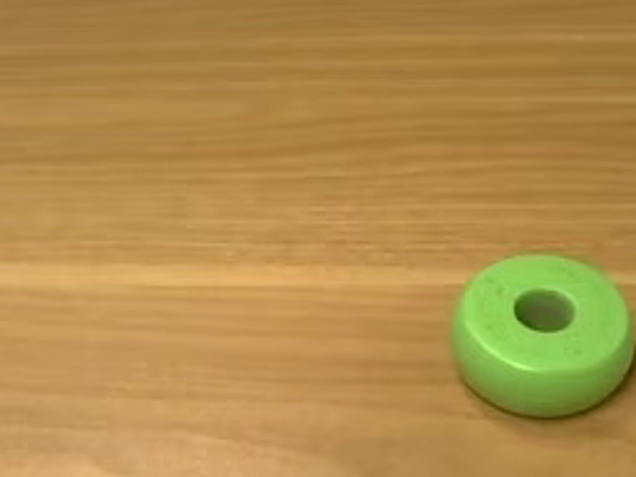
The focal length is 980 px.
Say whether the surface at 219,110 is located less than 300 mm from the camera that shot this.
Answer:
No.
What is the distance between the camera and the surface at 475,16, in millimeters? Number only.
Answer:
443
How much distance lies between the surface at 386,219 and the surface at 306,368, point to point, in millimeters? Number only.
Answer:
73
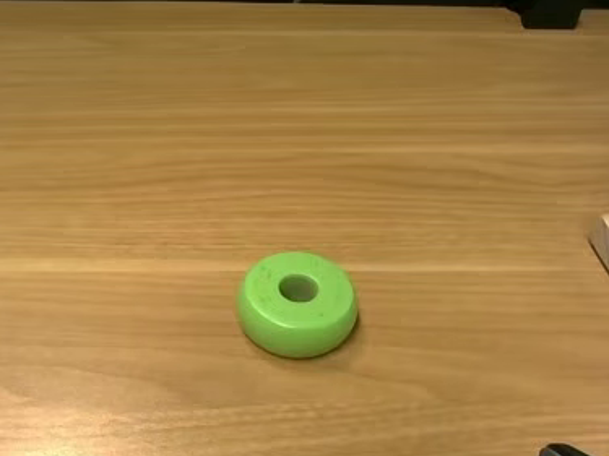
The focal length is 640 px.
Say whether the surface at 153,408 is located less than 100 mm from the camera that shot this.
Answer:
No.
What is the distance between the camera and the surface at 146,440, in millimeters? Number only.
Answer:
231
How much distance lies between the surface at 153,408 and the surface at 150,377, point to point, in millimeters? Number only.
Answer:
16
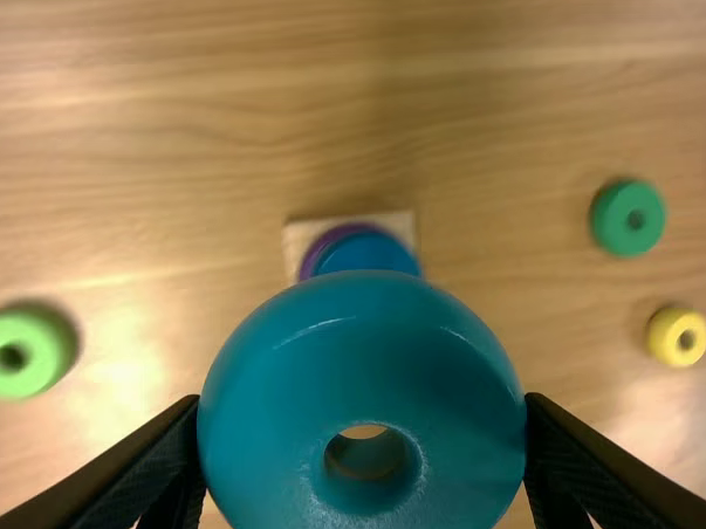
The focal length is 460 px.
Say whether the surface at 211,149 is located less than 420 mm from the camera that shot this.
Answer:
Yes.
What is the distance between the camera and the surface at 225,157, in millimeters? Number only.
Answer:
289
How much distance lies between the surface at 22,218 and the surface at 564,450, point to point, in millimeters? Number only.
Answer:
308
